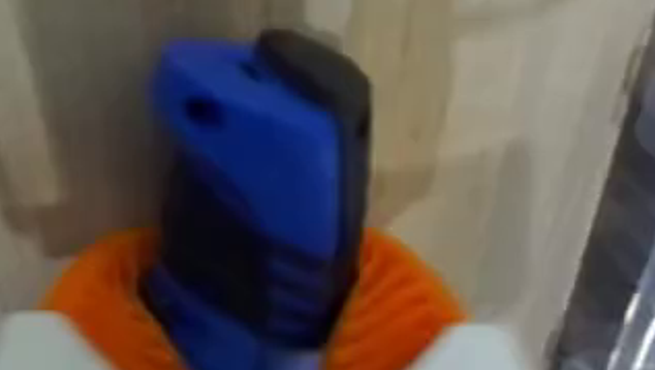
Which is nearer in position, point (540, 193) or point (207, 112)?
point (207, 112)

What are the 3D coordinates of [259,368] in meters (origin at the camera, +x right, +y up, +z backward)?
(-0.015, -0.042, -0.169)

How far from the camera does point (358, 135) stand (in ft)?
0.51

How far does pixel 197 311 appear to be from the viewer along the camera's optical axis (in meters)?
0.17

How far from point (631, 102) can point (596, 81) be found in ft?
0.04

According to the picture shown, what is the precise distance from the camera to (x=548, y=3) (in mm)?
189

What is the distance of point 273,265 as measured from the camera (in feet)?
0.53

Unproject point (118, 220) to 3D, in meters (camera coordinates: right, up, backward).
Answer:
(-0.053, -0.009, -0.188)

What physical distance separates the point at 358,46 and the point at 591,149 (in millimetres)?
82

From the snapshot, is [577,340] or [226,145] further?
[577,340]

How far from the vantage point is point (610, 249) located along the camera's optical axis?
0.24 metres

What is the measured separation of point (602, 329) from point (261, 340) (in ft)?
0.44

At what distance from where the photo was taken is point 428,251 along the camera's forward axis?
0.23 metres

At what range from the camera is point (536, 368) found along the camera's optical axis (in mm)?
281

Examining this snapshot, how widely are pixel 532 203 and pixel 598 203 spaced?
22 millimetres

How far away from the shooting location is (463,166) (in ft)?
0.70

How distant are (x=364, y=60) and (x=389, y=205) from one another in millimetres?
47

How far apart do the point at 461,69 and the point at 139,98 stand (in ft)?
0.26

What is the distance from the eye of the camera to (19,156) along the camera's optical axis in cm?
16.9

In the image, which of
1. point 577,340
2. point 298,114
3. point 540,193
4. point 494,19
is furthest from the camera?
point 577,340

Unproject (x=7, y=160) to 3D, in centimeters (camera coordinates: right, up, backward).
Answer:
(-7.4, 0.6, -16.9)

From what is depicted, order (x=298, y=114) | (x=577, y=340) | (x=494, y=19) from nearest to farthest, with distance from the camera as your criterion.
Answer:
(x=298, y=114) < (x=494, y=19) < (x=577, y=340)

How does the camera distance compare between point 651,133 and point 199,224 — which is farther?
point 651,133
